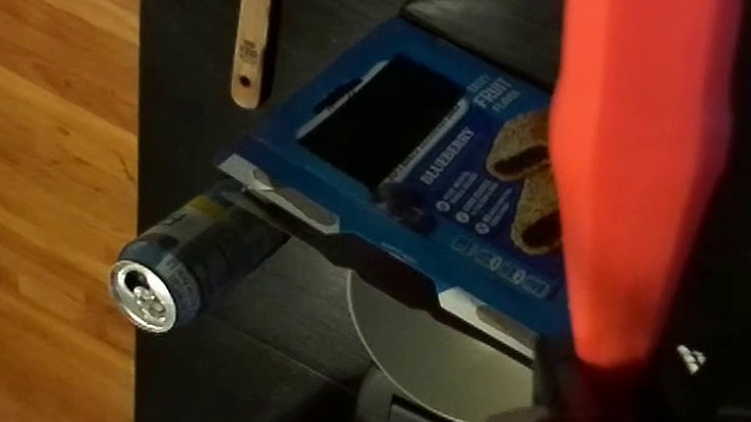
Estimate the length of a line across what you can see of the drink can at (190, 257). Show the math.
Real size ≈ 6.4 cm
Opposite edges: (161, 221), (221, 294)
Apparent size = √((221 − 161)² + (294 − 221)²) = 94 px
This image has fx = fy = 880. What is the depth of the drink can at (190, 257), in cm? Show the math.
Distance = focal length × real size / apparent size = 880 × 6.4 / 94 = 59.9 cm
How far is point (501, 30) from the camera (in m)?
0.510
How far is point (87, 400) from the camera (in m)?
2.672
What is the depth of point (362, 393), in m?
0.718
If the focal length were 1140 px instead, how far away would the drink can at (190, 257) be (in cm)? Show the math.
Distance = focal length × real size / apparent size = 1140 × 6.4 / 94 = 77.6 cm
